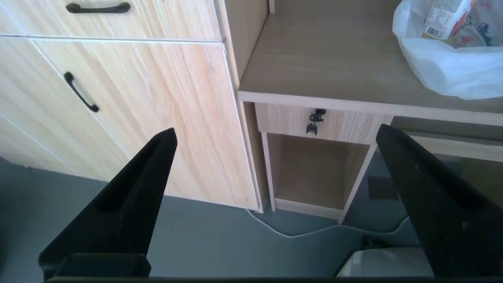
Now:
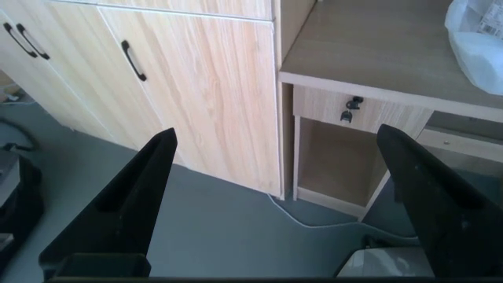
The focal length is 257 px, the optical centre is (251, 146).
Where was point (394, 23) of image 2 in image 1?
[347, 31]
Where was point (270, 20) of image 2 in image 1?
[220, 41]
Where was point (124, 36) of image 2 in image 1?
[66, 68]
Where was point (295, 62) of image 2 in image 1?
[254, 79]
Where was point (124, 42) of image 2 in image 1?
[67, 74]
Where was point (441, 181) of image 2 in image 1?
on the gripper
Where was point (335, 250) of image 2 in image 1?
[319, 257]
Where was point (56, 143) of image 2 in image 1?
[9, 183]
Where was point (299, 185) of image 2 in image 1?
[275, 196]
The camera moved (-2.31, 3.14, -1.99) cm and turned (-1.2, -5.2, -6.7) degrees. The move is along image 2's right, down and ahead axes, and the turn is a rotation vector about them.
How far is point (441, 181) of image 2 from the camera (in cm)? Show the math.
In image 1: it moves with the camera, so can't triangulate
Depth by eye ~ 9.1 cm
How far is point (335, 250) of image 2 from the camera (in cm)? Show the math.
In image 1: (319, 257)
Lens distortion: small
With the camera's turn undone = (319, 257) rotated by (1.2, 5.2, 6.7) degrees = (330, 262)
Parallax in y = 262 - 250 = 12 px
Pixels from centre = 262 - 146 = 116 px
Depth = (focal length * move down - pixels from centre * move ahead) / parallax = (257 * 3.14 - 116 * (-1.99)) / 12 = (806.98 - (-230.84)) / 12 = 1037.82 / 12 = 86.5 cm
